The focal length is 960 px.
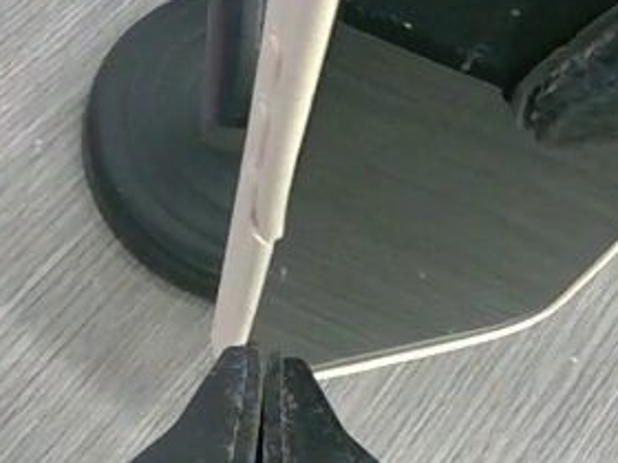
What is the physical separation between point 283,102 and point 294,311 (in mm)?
63

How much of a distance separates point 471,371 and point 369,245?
18.4 cm

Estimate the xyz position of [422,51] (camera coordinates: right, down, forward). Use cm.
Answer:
(1.2, -2.0, 10.5)

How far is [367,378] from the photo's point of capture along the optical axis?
305 millimetres

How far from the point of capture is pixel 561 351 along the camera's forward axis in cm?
32.8

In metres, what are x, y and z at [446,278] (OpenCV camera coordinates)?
(0.023, 0.008, 0.160)

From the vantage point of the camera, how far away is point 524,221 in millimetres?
148

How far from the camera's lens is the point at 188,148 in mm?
300

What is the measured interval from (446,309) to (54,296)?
0.15 m

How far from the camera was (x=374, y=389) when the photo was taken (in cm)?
30.5

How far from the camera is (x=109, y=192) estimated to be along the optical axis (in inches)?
11.61

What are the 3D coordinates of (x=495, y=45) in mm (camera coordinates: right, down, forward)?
(20, -20, 106)

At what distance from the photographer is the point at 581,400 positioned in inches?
12.78

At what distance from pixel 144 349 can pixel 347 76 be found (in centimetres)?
19.8

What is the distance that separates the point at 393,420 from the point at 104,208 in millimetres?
113

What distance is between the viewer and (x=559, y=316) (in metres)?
0.33

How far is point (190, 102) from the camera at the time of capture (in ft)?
1.00
